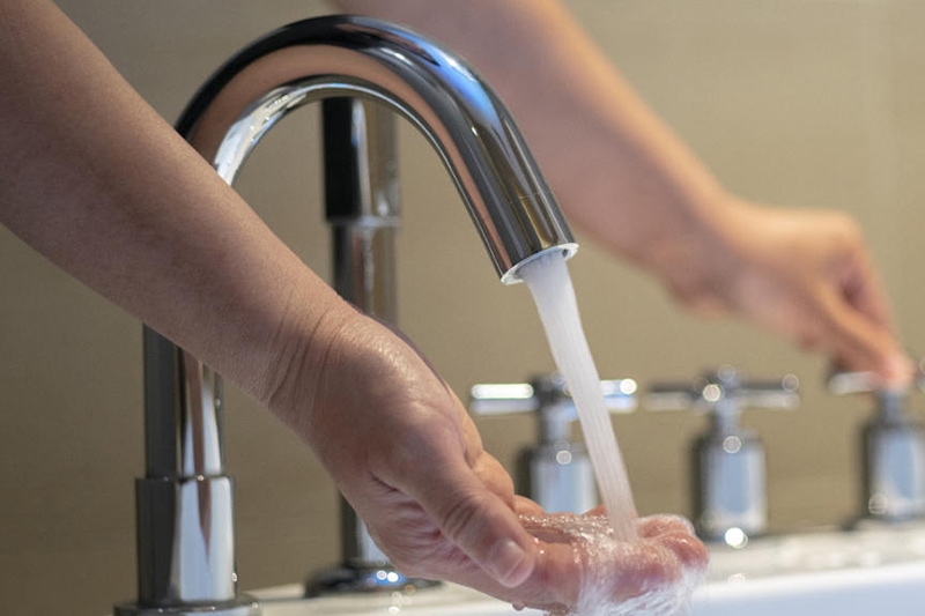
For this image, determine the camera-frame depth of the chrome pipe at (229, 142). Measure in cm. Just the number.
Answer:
82.1
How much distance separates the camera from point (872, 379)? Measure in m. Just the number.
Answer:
1.172
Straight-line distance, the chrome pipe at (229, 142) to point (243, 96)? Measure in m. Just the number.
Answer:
0.019
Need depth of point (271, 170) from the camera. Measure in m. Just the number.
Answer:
1.028
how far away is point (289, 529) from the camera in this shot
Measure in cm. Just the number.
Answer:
103.5
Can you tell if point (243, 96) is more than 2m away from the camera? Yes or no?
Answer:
no
